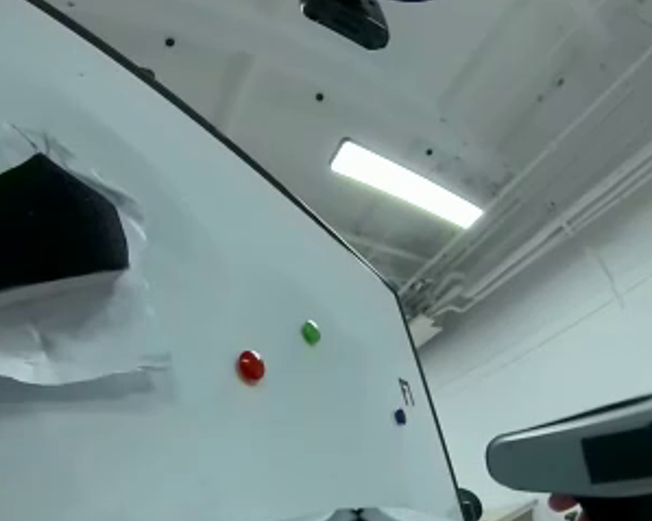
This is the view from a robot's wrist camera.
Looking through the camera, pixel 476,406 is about 303 cm away.
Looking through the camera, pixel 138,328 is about 22 cm away.
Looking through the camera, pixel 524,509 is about 205 cm away.
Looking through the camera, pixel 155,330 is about 23 cm away.
